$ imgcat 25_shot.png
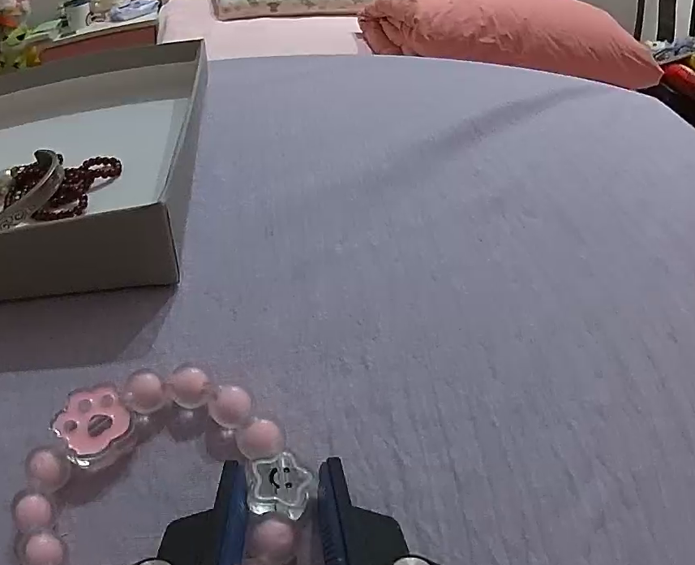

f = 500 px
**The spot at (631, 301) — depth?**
7.4 in

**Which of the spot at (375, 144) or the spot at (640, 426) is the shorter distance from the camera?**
the spot at (640, 426)

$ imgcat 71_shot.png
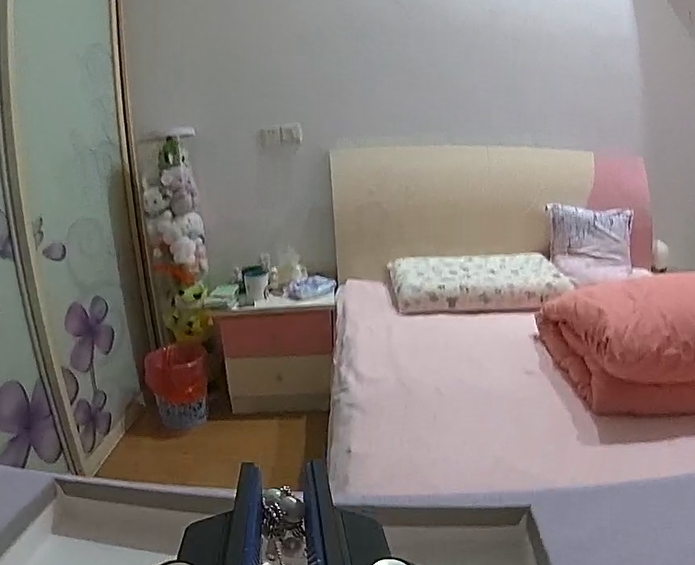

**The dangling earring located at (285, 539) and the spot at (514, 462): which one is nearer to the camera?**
the dangling earring located at (285, 539)

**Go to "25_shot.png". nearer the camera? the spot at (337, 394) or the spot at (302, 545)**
the spot at (302, 545)

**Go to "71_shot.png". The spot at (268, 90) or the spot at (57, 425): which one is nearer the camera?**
the spot at (57, 425)

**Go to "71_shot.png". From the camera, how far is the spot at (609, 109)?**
79.4 in

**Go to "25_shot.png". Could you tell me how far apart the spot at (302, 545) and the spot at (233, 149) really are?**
7.8 in

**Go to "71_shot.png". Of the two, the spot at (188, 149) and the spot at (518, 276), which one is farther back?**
the spot at (188, 149)

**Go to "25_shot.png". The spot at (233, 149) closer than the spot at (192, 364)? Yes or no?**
no

